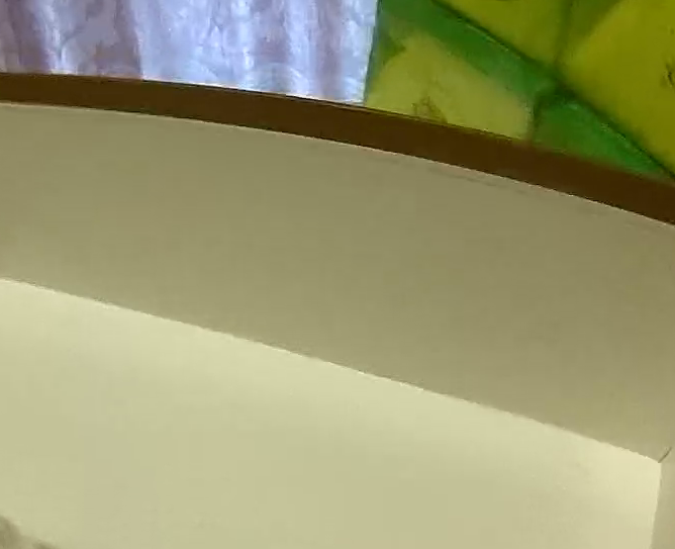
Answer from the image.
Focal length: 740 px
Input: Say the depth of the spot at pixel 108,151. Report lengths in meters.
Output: Approx. 0.256 m.
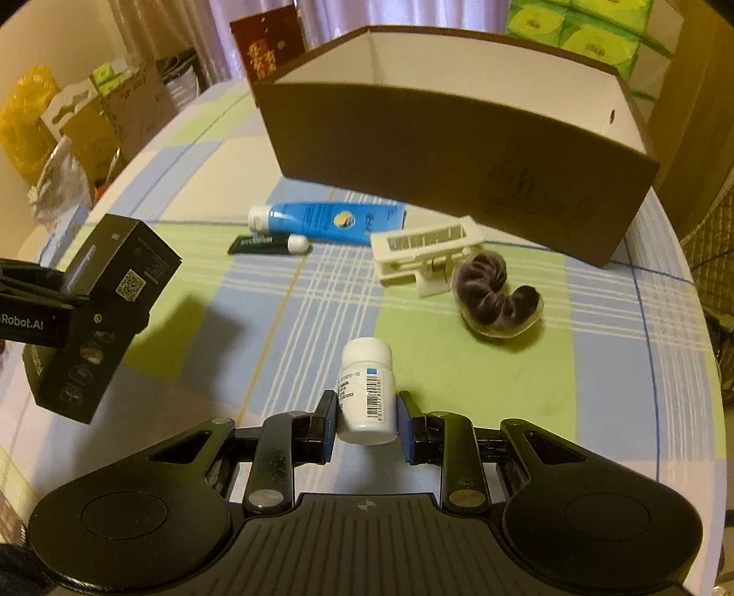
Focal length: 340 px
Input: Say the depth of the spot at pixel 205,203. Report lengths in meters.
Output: Approx. 0.353 m.
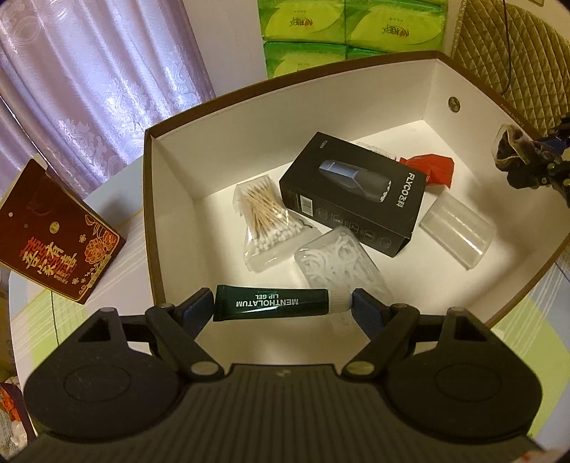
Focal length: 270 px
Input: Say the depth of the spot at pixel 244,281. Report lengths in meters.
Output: Approx. 0.250 m.
